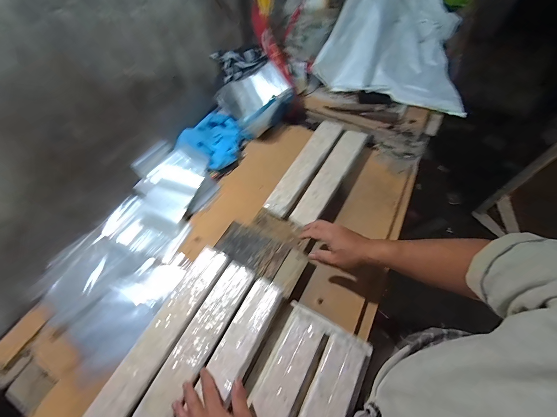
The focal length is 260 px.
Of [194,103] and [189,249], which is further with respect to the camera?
[194,103]

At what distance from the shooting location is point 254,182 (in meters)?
0.775

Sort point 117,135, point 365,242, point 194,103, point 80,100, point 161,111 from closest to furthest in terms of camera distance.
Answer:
point 365,242 → point 80,100 → point 117,135 → point 161,111 → point 194,103

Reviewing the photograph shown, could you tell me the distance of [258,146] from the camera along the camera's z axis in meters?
0.826

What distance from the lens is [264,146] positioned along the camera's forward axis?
80.8 cm

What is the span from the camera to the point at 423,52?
3.264 ft

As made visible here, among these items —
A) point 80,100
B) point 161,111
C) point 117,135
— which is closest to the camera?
point 80,100

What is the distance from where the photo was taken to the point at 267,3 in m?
0.744

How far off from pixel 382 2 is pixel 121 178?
40.10 inches

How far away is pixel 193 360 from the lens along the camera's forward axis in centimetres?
47.9

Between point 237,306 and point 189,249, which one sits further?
point 189,249

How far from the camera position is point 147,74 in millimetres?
629

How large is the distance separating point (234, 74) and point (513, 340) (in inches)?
35.84

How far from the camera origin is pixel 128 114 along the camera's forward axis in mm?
634

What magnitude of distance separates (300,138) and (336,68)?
0.292 metres

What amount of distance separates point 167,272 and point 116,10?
0.577m

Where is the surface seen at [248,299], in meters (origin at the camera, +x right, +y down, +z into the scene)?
(-0.065, 0.193, 0.540)

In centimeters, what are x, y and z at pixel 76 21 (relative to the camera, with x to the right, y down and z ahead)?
(-38.2, -35.4, 48.0)

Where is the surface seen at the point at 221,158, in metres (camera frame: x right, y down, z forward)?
(-0.176, -0.154, 0.788)

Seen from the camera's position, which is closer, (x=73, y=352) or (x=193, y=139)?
(x=73, y=352)

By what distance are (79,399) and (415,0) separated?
151.4 centimetres

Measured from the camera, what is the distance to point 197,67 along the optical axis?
769 millimetres

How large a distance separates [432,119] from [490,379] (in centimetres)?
86.5
